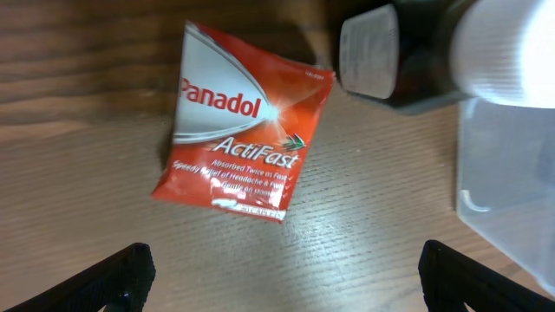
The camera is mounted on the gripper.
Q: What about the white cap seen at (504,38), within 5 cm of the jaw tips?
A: No
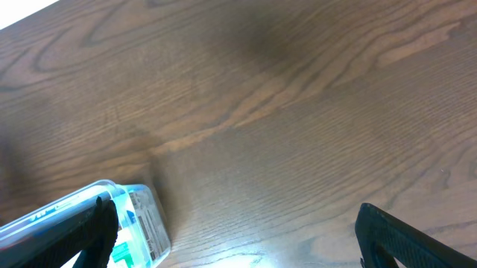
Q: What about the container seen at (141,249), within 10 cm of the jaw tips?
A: No
